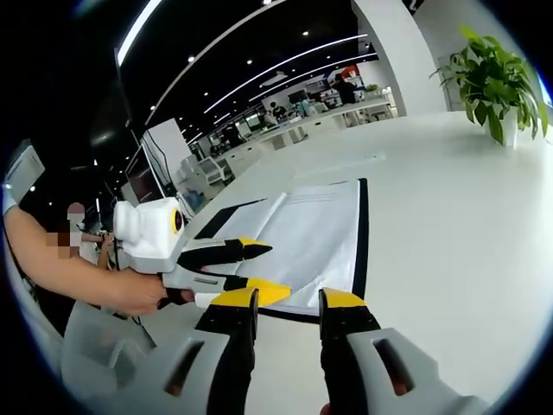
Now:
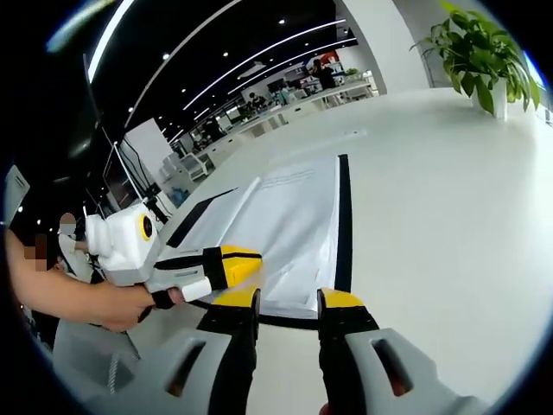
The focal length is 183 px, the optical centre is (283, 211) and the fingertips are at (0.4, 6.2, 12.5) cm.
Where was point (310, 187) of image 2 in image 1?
[333, 207]
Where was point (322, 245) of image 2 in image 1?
[344, 261]
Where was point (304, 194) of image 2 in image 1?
[327, 213]
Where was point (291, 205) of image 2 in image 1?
[315, 222]
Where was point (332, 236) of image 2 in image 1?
[351, 254]
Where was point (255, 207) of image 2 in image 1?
[282, 221]
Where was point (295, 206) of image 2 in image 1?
[318, 223]
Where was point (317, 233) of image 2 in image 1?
[338, 251]
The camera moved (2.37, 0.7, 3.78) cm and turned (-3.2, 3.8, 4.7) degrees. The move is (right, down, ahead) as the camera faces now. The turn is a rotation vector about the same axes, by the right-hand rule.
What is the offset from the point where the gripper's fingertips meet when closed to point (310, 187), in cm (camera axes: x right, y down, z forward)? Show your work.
In image 1: (333, 207)
Lens distortion: small
With the camera's turn undone = (333, 207) rotated by (3.2, -3.8, -4.7) degrees = (319, 193)
Shift in x = 319 - 310 = 9 px, too small to triangulate
Estimated depth ~ 29.2 cm
Right of the camera = (x - centre x) * depth / focal length = (310 - 283) * 29.2 / 183 = 4.3 cm
Down from the camera = (y - centre y) * depth / focal length = (187 - 211) * 29.2 / 183 = -3.8 cm
Offset = (right, down, depth) - fingertips = (4.3, -3.8, 29.2) - (0.4, 6.2, 12.5) = (3.9, -10.0, 16.7) cm
Between the fingers? no
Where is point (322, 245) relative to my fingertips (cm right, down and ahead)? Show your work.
In image 1: (344, 261)
Lens distortion: too large to triangulate
Estimated depth ~ 18.0 cm
Right of the camera = (x - centre x) * depth / focal length = (322 - 283) * 18.0 / 183 = 3.8 cm
Down from the camera = (y - centre y) * depth / focal length = (245 - 211) * 18.0 / 183 = 3.3 cm
Offset = (right, down, depth) - fingertips = (3.8, 3.3, 18.0) - (0.4, 6.2, 12.5) = (3.4, -2.9, 5.5) cm
Between the fingers? no
